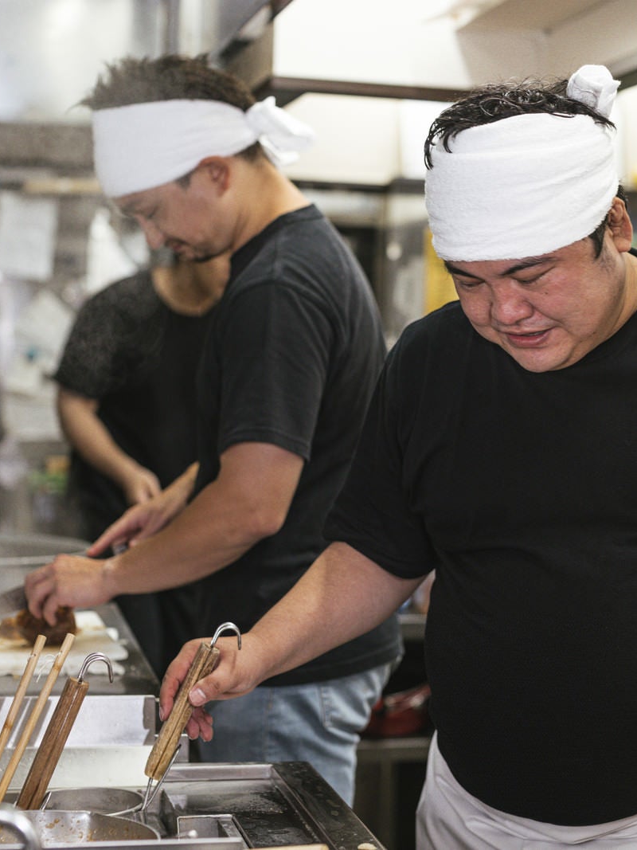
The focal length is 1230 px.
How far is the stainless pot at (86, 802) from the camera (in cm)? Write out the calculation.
Endpoints: (46, 797), (143, 803)
Actual size ≈ 11.3 cm
Size in pixels = √((143 − 46)² + (803 − 797)²) = 97 px
Distance = focal length × actual size / size in pixels = 1230 × 11.3 / 97 = 143.3 cm
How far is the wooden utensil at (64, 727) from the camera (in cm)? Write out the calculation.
Endpoints: (103, 654), (18, 807)
Actual size ≈ 20.5 cm
Size in pixels = √((103 − 18)² + (807 − 654)²) = 175 px
Distance = focal length × actual size / size in pixels = 1230 × 20.5 / 175 = 144.1 cm
